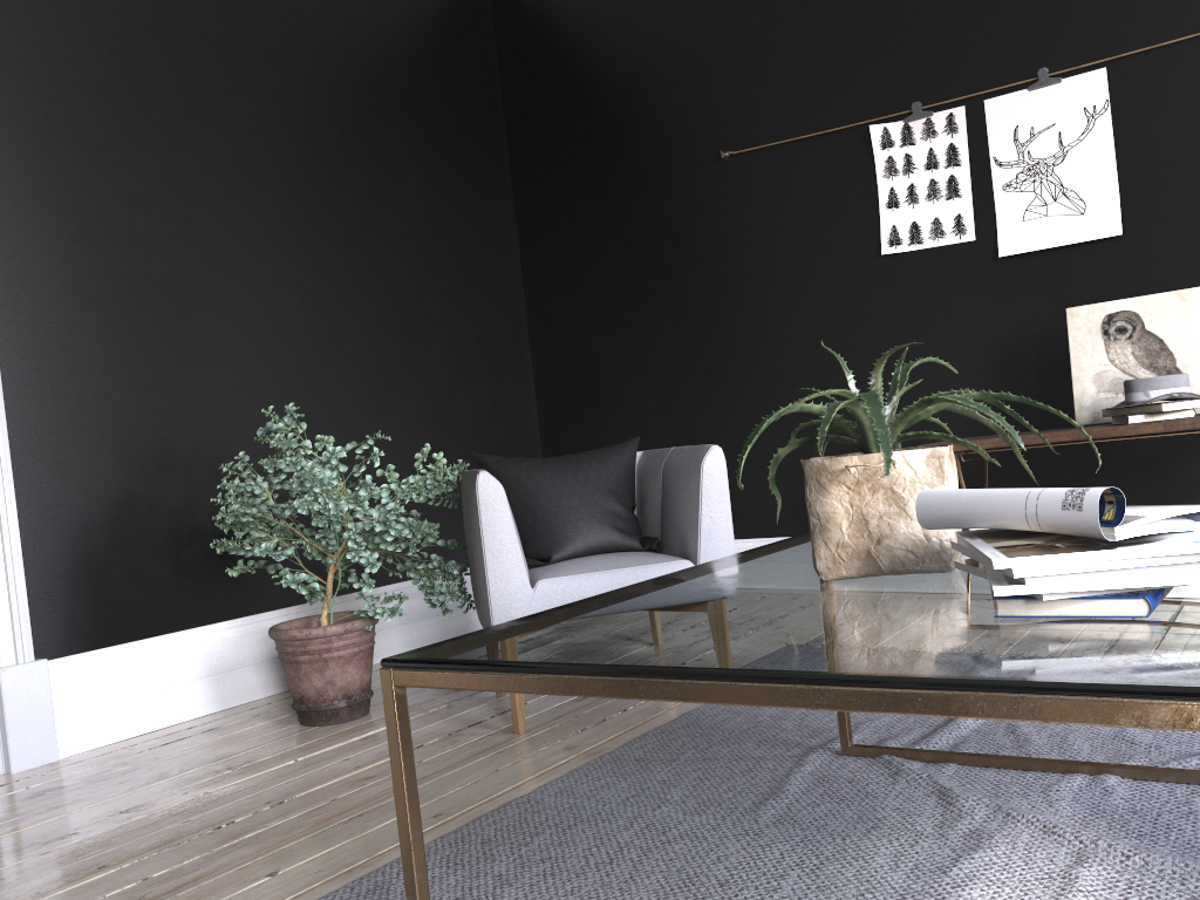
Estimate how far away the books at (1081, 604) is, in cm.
123.0
